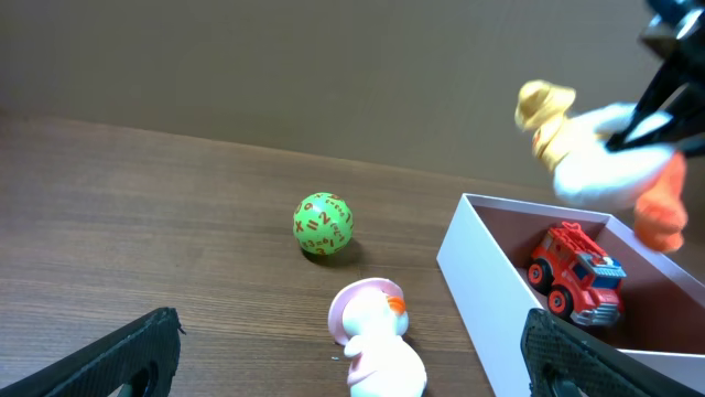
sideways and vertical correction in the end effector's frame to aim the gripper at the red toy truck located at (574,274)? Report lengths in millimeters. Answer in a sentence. The in-plane displacement from the gripper axis to the red toy truck located at (574,274) amounts to 226 mm to the right and 157 mm down.
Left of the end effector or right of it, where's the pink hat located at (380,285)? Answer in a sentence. Compared with the jaws, the pink hat located at (380,285) is off to the right.
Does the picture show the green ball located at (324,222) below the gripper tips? No.
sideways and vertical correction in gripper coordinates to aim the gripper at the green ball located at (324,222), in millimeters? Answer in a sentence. In the end effector's frame, pointing the fingers straight at the green ball located at (324,222) calls for a shift of 29 mm to the left and 103 mm down.
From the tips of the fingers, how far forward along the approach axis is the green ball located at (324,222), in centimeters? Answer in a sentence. The green ball located at (324,222) lies ahead of the gripper tips, along the gripper axis, by 23.6 cm.
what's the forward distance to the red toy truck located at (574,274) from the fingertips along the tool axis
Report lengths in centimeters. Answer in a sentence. Along the gripper's pointing direction, the red toy truck located at (574,274) lies ahead of the fingertips by 22.3 cm.
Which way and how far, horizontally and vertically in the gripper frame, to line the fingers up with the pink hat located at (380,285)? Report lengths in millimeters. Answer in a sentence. The alignment correction needed for the pink hat located at (380,285) in the gripper's frame is 22 mm to the right and 121 mm down.
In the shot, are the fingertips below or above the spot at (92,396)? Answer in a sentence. The fingertips appear above the spot at (92,396) in the shot.
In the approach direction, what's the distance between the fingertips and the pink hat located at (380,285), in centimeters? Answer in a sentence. The approach depth from the fingertips to the pink hat located at (380,285) is about 16.3 cm.
